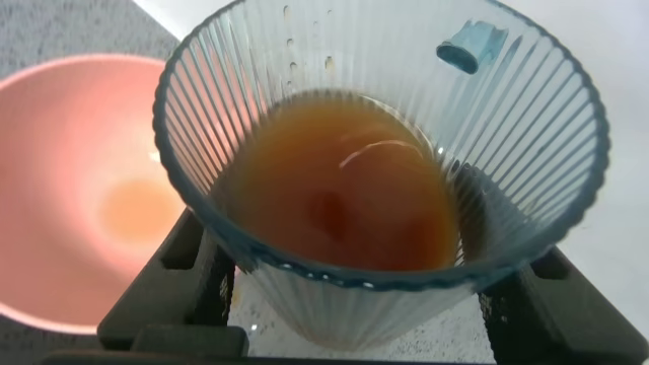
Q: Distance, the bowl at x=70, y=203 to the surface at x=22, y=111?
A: About 6.1 centimetres apart.
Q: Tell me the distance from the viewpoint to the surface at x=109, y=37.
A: I'd say 25.9 centimetres.
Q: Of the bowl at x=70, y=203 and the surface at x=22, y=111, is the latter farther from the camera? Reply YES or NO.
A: NO.
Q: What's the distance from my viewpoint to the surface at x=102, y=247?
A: I'd estimate 20.8 centimetres.
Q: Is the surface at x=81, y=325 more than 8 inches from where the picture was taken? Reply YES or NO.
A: NO.
